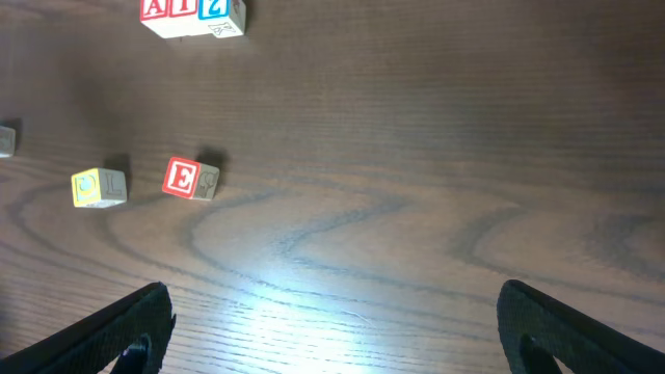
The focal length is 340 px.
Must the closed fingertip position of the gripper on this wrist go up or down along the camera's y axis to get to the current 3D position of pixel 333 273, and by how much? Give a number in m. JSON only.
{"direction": "down", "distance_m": 0.036}

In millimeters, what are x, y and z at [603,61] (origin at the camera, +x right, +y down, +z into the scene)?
(196, -89, 239)

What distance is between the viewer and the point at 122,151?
327mm

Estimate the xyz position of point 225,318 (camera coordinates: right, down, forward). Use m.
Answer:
(-0.089, 0.114, 0.288)

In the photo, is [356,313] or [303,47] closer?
[356,313]

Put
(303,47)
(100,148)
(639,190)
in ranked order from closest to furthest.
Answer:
(639,190) < (303,47) < (100,148)

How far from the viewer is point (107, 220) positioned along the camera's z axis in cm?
32.4

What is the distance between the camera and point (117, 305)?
7.8 cm

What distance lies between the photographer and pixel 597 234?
23.1 cm

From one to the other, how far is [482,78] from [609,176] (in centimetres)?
11.1

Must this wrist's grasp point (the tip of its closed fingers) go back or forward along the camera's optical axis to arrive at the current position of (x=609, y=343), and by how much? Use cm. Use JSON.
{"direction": "back", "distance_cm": 3.5}

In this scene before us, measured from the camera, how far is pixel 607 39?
0.786 ft

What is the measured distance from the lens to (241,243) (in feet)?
0.95

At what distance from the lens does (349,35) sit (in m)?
0.28

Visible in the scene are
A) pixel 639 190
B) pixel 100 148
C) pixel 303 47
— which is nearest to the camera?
pixel 639 190

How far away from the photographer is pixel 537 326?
0.07 meters

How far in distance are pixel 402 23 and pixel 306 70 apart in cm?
8.8

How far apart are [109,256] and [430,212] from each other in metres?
0.30

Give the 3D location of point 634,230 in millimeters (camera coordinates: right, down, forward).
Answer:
(207, 30, 226)

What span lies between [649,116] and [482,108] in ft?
0.35

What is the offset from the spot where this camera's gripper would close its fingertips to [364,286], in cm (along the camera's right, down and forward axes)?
(2.7, 4.4, 16.9)

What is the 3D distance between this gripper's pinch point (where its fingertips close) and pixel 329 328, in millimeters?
189

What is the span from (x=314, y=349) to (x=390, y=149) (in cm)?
17.1

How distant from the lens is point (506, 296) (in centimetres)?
9.0

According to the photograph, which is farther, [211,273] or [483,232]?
[211,273]

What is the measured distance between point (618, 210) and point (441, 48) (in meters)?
0.17

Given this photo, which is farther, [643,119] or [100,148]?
[100,148]
